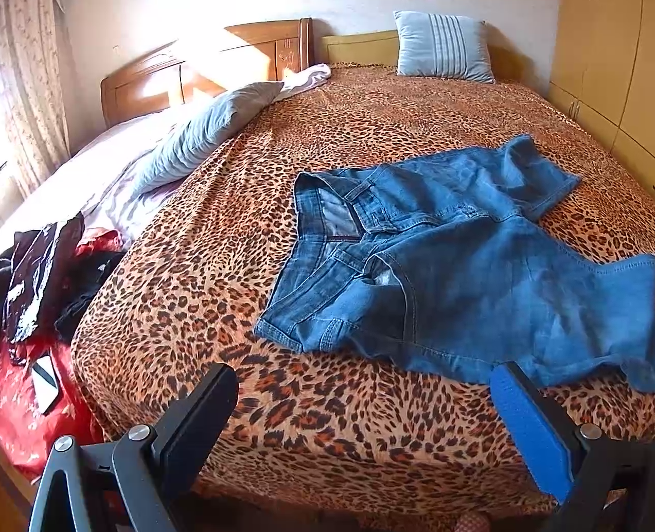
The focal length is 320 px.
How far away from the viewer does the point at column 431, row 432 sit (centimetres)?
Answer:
24.2
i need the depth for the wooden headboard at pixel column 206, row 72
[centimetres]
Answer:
162.0
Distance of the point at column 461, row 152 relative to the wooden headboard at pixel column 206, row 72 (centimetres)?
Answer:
180.3
